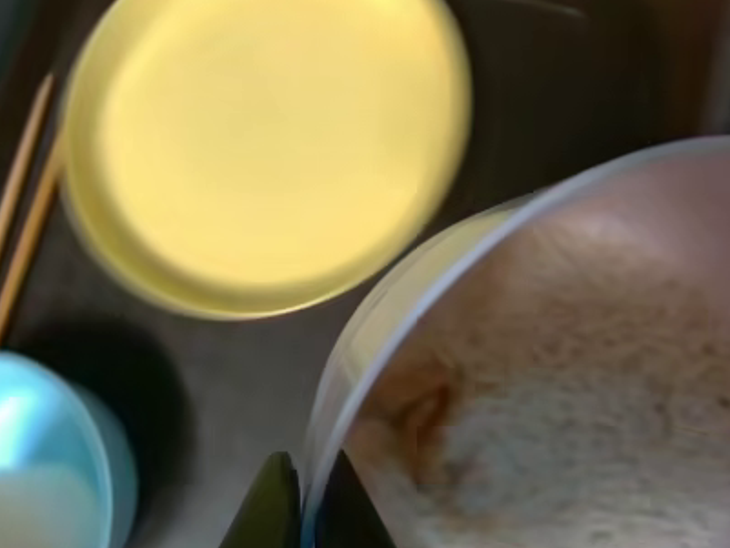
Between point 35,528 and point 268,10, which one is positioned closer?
point 35,528

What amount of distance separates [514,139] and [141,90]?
177 mm

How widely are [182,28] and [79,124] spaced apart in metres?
0.07

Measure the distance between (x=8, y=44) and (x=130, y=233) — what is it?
0.13 metres

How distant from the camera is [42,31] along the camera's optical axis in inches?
11.75

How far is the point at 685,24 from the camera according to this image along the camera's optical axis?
0.872ft

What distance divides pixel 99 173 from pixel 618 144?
232 mm

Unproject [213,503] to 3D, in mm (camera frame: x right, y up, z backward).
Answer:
(-67, -101, -253)

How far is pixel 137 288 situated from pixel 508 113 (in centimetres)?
18.0

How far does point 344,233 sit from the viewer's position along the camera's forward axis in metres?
0.26

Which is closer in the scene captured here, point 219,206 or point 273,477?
point 273,477

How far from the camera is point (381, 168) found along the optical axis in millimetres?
266

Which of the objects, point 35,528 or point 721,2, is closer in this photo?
point 35,528

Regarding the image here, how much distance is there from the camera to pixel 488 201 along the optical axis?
26.2 centimetres

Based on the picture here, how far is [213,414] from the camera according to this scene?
259mm

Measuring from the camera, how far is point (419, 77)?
0.866ft

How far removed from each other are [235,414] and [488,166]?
155 millimetres

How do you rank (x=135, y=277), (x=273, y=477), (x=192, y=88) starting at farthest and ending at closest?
(x=192, y=88) > (x=135, y=277) > (x=273, y=477)

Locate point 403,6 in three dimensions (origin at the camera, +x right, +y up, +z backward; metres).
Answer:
(0.016, 0.117, -0.264)

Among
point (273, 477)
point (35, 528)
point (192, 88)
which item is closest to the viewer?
point (273, 477)

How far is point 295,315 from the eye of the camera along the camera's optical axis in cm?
26.2

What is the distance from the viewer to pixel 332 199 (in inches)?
10.50

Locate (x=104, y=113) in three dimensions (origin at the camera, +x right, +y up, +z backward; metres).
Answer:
(-0.127, 0.078, -0.276)
